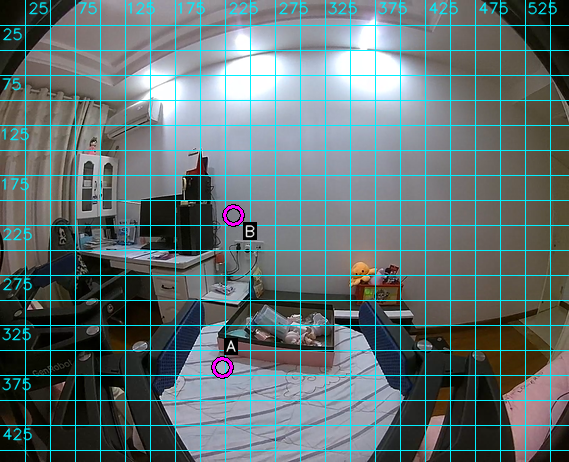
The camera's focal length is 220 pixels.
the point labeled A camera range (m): 0.42
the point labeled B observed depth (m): 1.69
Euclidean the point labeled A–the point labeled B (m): 1.39
